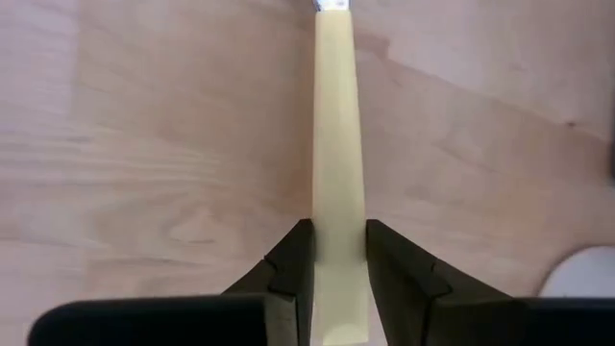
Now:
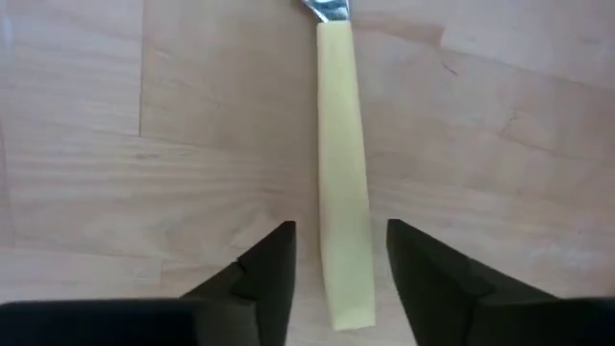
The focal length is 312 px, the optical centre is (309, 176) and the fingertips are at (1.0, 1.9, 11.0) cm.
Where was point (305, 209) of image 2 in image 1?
[251, 206]
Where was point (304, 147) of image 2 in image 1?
[248, 144]
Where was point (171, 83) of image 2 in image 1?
[108, 64]
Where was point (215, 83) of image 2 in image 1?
[156, 69]
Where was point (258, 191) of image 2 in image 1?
[197, 185]
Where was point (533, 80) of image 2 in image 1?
[470, 99]
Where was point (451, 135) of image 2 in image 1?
[394, 144]
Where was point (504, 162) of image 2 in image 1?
[440, 174]
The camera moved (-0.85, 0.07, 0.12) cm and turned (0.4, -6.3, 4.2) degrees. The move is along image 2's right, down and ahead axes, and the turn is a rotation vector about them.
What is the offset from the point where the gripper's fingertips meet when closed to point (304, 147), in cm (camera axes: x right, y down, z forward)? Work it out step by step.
Match in image 1: (248, 144)
Lens distortion: small
With the camera's turn undone = (248, 144) rotated by (-0.4, 6.3, -4.2) degrees = (281, 150)
Shift in x = 281 - 304 = -23 px
Pixels from centre = 281 - 309 = -28 px
Depth = (focal length * move right - pixels from centre * move ahead) / shift = (312 * (-0.85) - (-28) * 0.12) / (-23) = (-265.2 - (-3.36)) / (-23) = -261.84 / (-23) = 11.4 cm
Right of the camera = (x - centre x) * depth / focal length = (304 - 309) * 11.4 / 312 = -0.2 cm
Down from the camera = (y - centre y) * depth / focal length = (147 - 176) * 11.4 / 312 = -1.1 cm
From the fingertips = (right, down, depth) - fingertips = (-0.2, -1.1, 11.4) - (1.0, 1.9, 11.0) = (-1.2, -3.0, 0.4) cm
Between the fingers? no
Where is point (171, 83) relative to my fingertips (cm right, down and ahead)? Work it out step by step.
Match in image 1: (108, 64)
Lens distortion: small
With the camera's turn undone = (108, 64) rotated by (-0.4, 6.3, -4.2) degrees = (147, 86)
Shift in x = 147 - 171 = -24 px
Pixels from centre = 147 - 309 = -162 px
Depth = (focal length * move right - pixels from centre * move ahead) / shift = (312 * (-0.85) - (-162) * 0.12) / (-24) = (-265.2 - (-19.44)) / (-24) = -245.76 / (-24) = 10.2 cm
Right of the camera = (x - centre x) * depth / focal length = (171 - 309) * 10.2 / 312 = -4.5 cm
Down from the camera = (y - centre y) * depth / focal length = (83 - 176) * 10.2 / 312 = -3.0 cm
From the fingertips = (right, down, depth) - fingertips = (-4.5, -3.0, 10.2) - (1.0, 1.9, 11.0) = (-5.5, -4.9, -0.8) cm
Between the fingers? no
